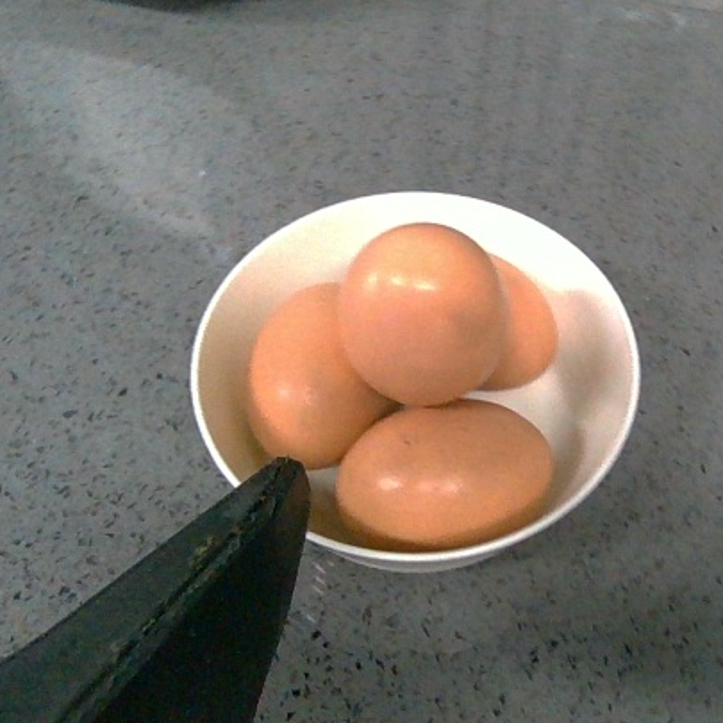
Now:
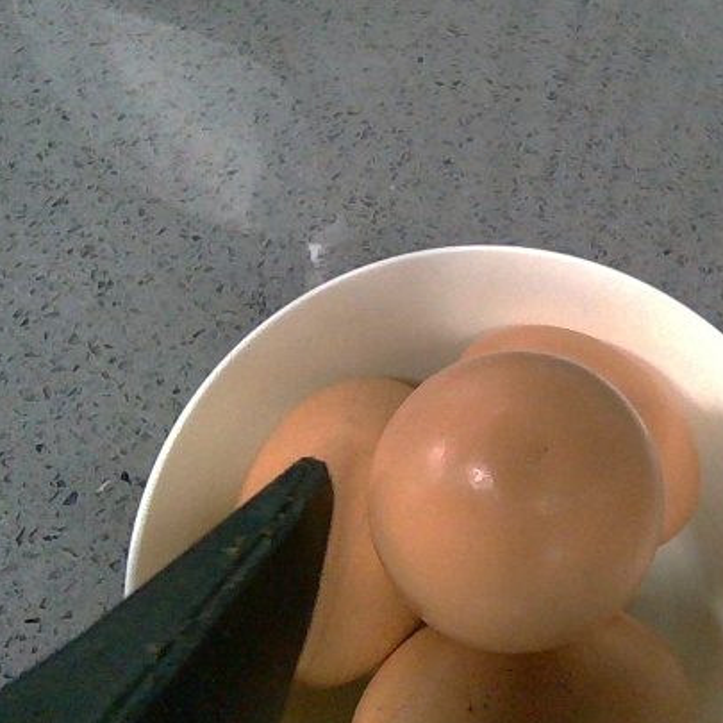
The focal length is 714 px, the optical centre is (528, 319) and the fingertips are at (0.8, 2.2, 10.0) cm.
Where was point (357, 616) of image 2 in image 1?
[333, 408]
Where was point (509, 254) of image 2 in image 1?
[421, 196]
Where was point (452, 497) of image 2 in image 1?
[383, 302]
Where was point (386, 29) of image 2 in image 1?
[321, 58]
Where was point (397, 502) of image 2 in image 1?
[352, 315]
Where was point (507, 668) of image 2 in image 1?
[428, 421]
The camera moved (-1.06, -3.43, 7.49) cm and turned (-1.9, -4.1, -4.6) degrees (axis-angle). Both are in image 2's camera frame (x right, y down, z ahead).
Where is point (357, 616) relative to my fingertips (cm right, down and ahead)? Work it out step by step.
In image 1: (333, 408)
Lens distortion: small
Corrected for the turn = (333, 408) rotated by (1.9, 4.1, 4.6) degrees = (382, 369)
Parallax in y = 369 − 616 = -247 px
Pixels from centre = 369 − 319 = 50 px
Depth = (focal length × move down − pixels from centre × move ahead) / parallax = (714 × (-3.43) − 50 × 7.49) / (-247) = (-2449.02 − 374.5) / (-247) = -2823.52 / (-247) = 11.4 cm
Right of the camera = (x − centre x) × depth / focal length = (357 − 528) × 11.4 / 714 = -2.7 cm
Down from the camera = (y − centre y) × depth / focal length = (616 − 319) × 11.4 / 714 = 4.7 cm
From the fingertips = (right, down, depth) − fingertips = (-2.7, 4.7, 11.4) − (0.8, 2.2, 10.0) = (-3.5, 2.5, 1.4) cm
Would closing now pinch that exact spot? no
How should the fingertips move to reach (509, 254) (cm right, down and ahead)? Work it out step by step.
In image 1: (421, 196)
Lens distortion: small
Corrected for the turn = (421, 196) rotated by (1.9, 4.1, 4.6) degrees = (483, 166)
Parallax in y = 166 − 254 = -88 px
Pixels from centre = 166 − 319 = -153 px
Depth = (focal length × move down − pixels from centre × move ahead) / parallax = (714 × (-3.43) − (-153) × 7.49) / (-88) = (-2449.02 − (-1145.97)) / (-88) = -1303.05 / (-88) = 14.8 cm
Right of the camera = (x − centre x) × depth / focal length = (509 − 528) × 14.8 / 714 = -0.4 cm
Down from the camera = (y − centre y) × depth / focal length = (254 − 319) × 14.8 / 714 = -1.3 cm
From the fingertips = (right, down, depth) − fingertips = (-0.4, -1.3, 14.8) − (0.8, 2.2, 10.0) = (-1.2, -3.5, 4.8) cm
Would closing now pinch that exact spot? no
